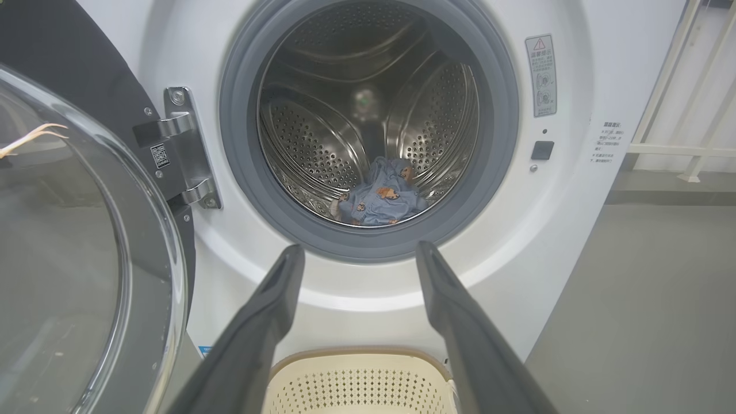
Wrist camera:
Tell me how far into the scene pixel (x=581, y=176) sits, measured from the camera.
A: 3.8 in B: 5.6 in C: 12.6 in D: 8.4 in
C
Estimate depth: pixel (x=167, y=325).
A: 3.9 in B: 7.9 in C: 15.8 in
B
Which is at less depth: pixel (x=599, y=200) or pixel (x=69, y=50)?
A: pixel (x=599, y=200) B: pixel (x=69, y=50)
B
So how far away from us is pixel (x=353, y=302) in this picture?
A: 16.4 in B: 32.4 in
A
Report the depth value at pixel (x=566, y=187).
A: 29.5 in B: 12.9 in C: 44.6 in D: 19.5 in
B
